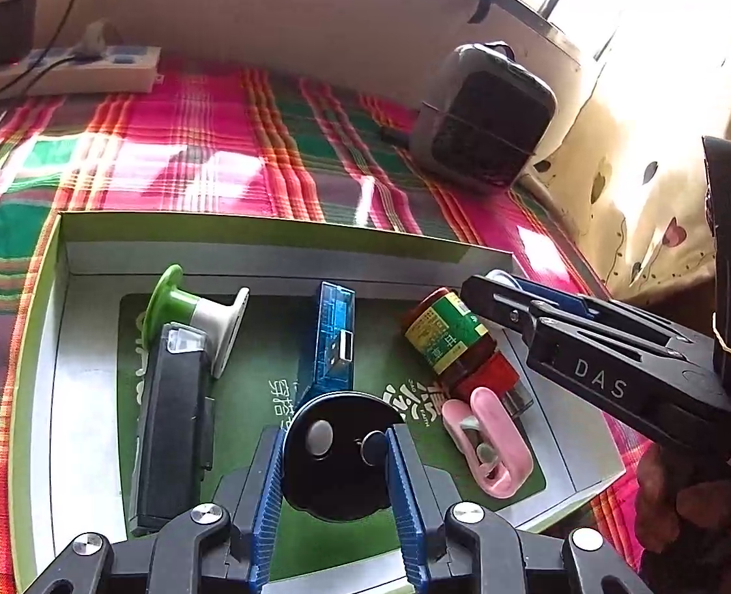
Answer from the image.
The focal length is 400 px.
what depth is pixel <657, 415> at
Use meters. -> Looks like 0.095 m.
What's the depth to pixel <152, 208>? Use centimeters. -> It's 19.1 cm away.
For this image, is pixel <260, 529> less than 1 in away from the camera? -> No.
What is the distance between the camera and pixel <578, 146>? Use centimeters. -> The camera is 53.1 cm from pixel <578, 146>.
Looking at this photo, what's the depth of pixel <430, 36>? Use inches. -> Roughly 16.8 in from the viewpoint.
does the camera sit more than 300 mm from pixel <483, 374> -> No.
